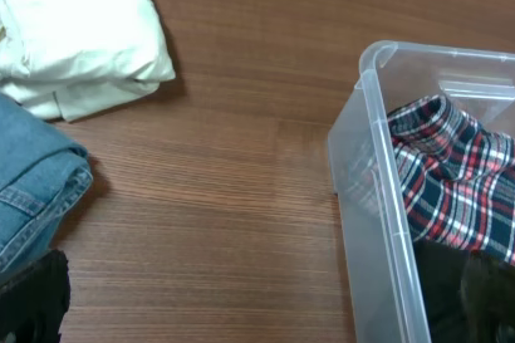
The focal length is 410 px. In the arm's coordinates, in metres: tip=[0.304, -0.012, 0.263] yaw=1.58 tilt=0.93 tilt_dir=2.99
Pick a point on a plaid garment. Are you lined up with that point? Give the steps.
Plaid garment: pixel (498, 200)
Where the gripper would land if lowered vertically: (195, 306)
Offset right in the image ≈ 0.266 m
Offset up in the image ≈ 0.093 m
Image right, in the arm's axes = (cos(yaw), sin(yaw)) = (cos(1.58), sin(1.58)) = (-0.009, 1.000)
Image up, in the arm's axes = (-sin(yaw), cos(yaw)) = (-1.000, -0.009)
Move = offset right × image right + offset up × image up = 0.266 × (-0.009, 1.000) + 0.093 × (-1.000, -0.009) = (-0.095, 0.265) m
New position = tip + move = (0.304, -0.012) + (-0.095, 0.265) = (0.209, 0.253) m
Distance to move = √((-0.095)² + 0.265²) = 0.282 m
Lined up (within 0.02 m)? 0.282 ≥ 0.02, so no
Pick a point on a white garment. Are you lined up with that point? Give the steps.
White garment: pixel (73, 55)
Where the gripper would land if lowered vertically: (195, 306)
Offset right in the image ≈ -0.120 m
Offset up in the image ≈ 0.184 m
Image right, in the arm's axes = (cos(yaw), sin(yaw)) = (cos(1.58), sin(1.58)) = (-0.009, 1.000)
Image up, in the arm's axes = (-sin(yaw), cos(yaw)) = (-1.000, -0.009)
Move = offset right × image right + offset up × image up = -0.120 × (-0.009, 1.000) + 0.184 × (-1.000, -0.009) = (-0.183, -0.122) m
New position = tip + move = (0.304, -0.012) + (-0.183, -0.122) = (0.121, -0.134) m
Distance to move = √((-0.183)² + (-0.122)²) = 0.220 m
Lined up (within 0.02 m)? 0.220 ≥ 0.02, so no
